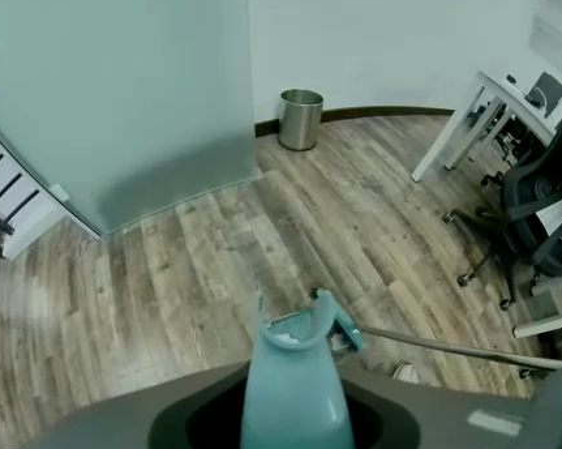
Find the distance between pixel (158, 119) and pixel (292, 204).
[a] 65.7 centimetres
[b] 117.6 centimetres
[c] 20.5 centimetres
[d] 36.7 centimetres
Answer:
a
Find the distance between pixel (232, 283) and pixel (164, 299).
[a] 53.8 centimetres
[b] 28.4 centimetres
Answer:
b
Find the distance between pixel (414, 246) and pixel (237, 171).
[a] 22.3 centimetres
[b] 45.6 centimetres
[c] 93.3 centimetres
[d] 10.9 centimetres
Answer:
c
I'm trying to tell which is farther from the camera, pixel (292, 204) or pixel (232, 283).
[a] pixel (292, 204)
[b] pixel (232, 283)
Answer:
a
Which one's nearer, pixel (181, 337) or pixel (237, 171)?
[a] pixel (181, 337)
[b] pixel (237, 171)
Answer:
a
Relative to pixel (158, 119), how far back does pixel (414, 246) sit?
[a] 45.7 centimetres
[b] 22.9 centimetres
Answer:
b
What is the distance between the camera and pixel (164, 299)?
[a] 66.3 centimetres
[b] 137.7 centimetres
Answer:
a
